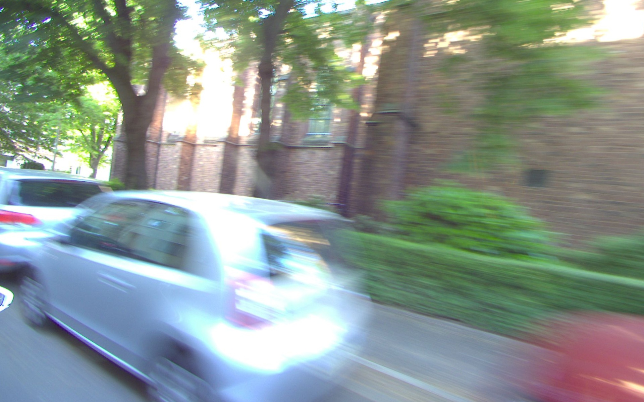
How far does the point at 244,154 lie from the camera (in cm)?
2434

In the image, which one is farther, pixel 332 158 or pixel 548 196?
pixel 332 158

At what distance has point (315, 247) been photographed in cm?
294

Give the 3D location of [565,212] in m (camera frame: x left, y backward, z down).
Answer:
(-7.53, -10.32, 0.09)

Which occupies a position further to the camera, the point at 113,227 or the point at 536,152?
the point at 536,152

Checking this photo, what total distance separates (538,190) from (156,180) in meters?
29.1

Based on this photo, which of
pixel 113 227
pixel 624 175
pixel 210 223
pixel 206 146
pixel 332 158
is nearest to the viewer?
pixel 210 223

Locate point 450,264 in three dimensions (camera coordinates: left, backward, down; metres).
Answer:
(-1.81, -4.74, 0.75)

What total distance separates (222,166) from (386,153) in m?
15.1

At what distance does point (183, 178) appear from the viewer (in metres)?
26.7

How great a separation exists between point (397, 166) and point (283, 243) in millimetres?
10070

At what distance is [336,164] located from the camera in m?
18.9

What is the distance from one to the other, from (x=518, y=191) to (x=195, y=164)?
23.6 metres

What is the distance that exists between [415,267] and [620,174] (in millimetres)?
8880

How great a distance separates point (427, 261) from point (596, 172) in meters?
8.60

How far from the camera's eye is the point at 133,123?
1139 cm

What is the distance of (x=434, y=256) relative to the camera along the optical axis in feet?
16.0

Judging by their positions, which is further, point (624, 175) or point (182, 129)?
point (182, 129)

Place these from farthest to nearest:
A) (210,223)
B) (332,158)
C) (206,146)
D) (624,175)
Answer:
(206,146) > (332,158) > (624,175) > (210,223)

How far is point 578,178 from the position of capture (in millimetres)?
10211

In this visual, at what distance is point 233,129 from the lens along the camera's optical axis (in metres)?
24.3

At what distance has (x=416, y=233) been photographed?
5721 mm

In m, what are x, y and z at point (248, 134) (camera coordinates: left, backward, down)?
(5.48, -24.27, -5.35)
